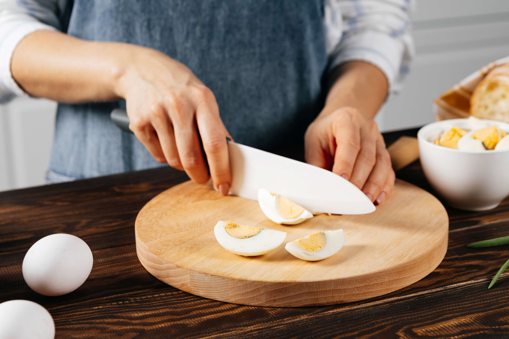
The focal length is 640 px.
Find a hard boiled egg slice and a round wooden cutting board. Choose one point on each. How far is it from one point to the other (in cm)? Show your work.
Hard boiled egg slice: pixel (247, 238), depth ≈ 51.0 cm
Round wooden cutting board: pixel (277, 271), depth ≈ 48.4 cm
Offset in the image plane ≈ 3.2 cm
Depth offset = 51.0 - 48.4 = 2.6 cm
Distance = √(offset in the image plane² + depth offset²) = √(3.2² + 2.6²) = 4.1 cm
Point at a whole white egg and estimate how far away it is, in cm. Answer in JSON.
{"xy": [57, 264], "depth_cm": 46.5}
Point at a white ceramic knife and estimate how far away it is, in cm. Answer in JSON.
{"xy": [286, 180], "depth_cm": 59.4}
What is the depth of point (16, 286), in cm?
49.4
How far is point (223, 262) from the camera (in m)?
0.497
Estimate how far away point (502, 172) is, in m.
0.563
